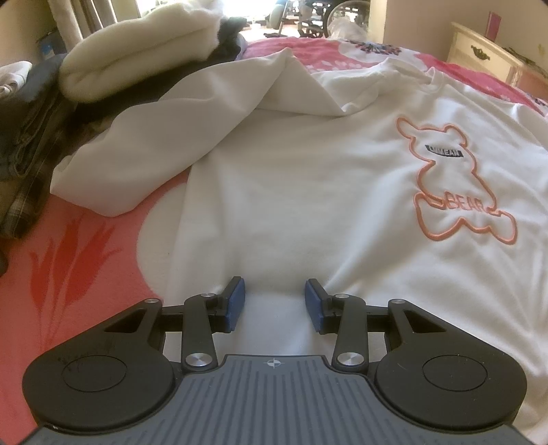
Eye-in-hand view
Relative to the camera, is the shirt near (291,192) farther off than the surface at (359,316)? yes
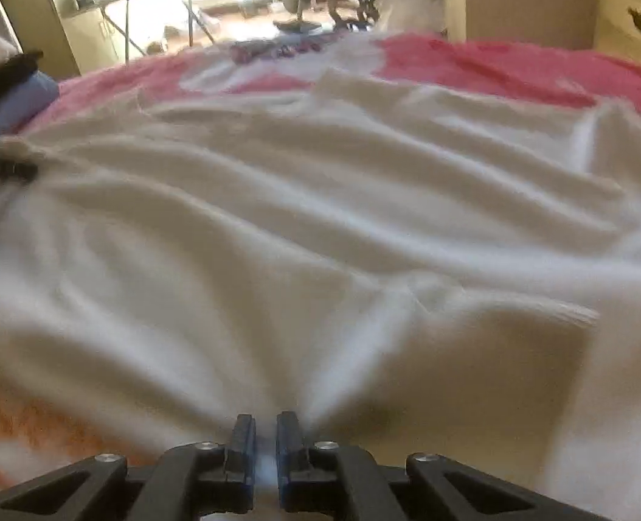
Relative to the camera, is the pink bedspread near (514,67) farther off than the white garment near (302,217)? yes
